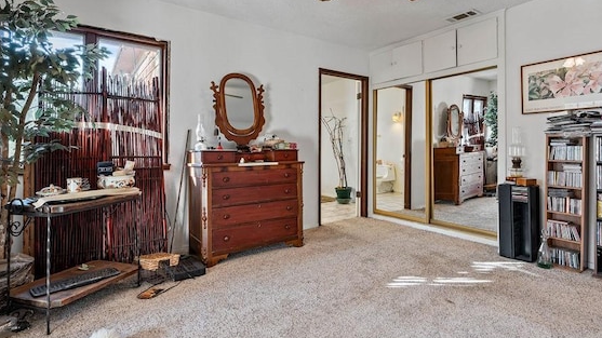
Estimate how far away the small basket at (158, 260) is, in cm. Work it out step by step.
Edges: (139, 264), (180, 258)
True size ~ 33.9 cm
Apparent size = sqrt((180 - 139)**2 + (264 - 258)**2) = 41 px
Focal length ~ 320 px
Distance = focal length * true size / apparent size = 320 * 33.9 / 41 = 264.6 cm
